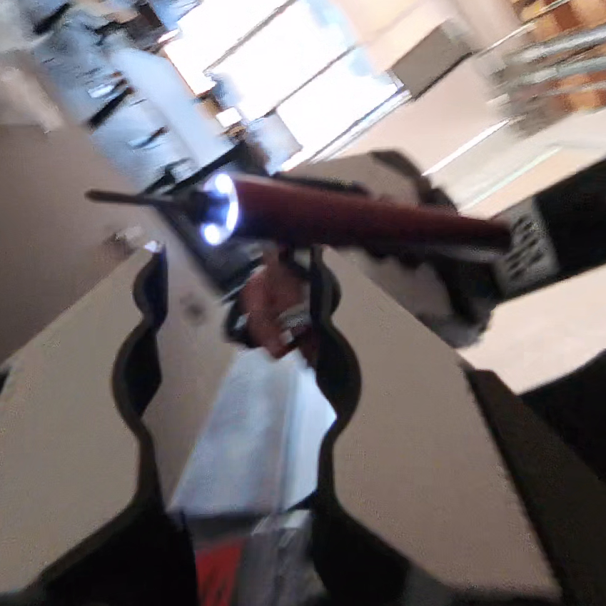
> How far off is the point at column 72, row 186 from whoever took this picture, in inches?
19.0 in, roughly.
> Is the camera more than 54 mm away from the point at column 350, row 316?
Yep
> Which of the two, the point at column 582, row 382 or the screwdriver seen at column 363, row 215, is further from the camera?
The point at column 582, row 382.
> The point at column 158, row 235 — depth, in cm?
Somewhere near 59.3 cm.
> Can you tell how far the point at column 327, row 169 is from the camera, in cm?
Approximately 20.5 cm.
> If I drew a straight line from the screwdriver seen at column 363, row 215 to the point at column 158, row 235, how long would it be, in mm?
Roughly 435 mm in a straight line.
